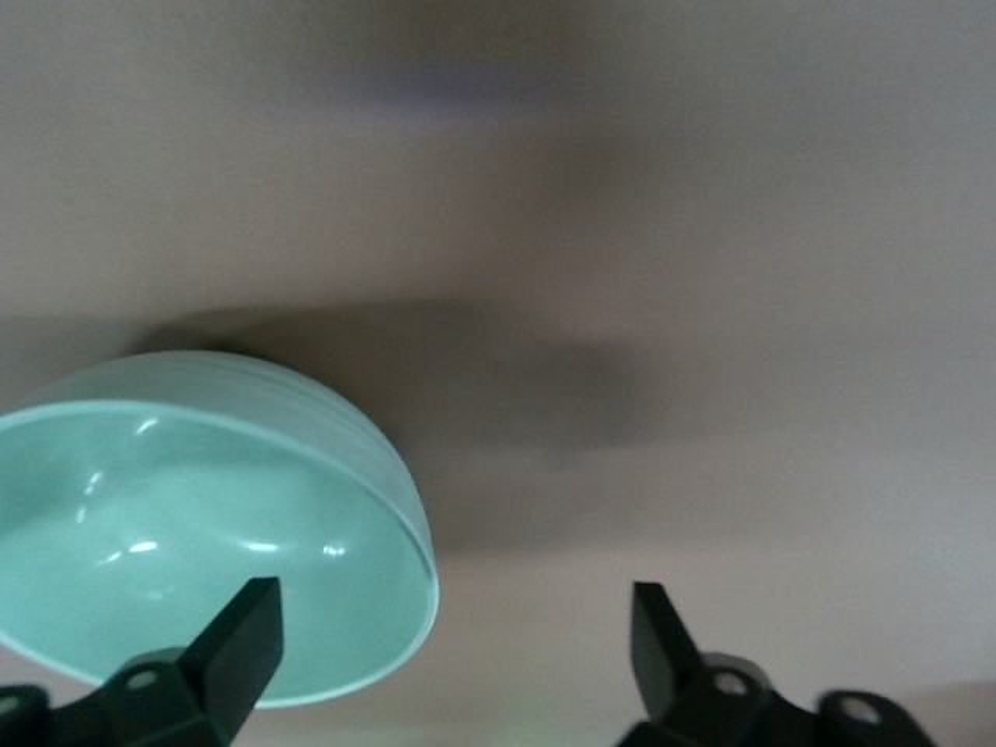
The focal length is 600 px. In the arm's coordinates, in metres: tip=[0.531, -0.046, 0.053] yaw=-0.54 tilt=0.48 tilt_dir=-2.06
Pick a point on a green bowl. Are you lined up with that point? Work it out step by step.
Green bowl: at (167, 478)
Going straight down, the gripper lands at: (464, 439)
Error right in the picture ≈ -0.106 m
Error up in the picture ≈ -0.006 m
Picture right, in the arm's axes = (cos(yaw), sin(yaw)) = (cos(-0.54), sin(-0.54)) = (0.858, -0.514)
Picture up, in the arm's axes = (-sin(yaw), cos(yaw)) = (0.514, 0.858)
Move = error right × picture right + error up × picture up = -0.106 × (0.858, -0.514) + (-0.006) × (0.514, 0.858) = (-0.094, 0.049) m
New position = tip + move = (0.531, -0.046) + (-0.094, 0.049) = (0.437, 0.003) m
Length of the move = √((-0.094)² + 0.049²) = 0.106 m
Lined up (within 0.02 m)? 0.106 ≥ 0.02, so no
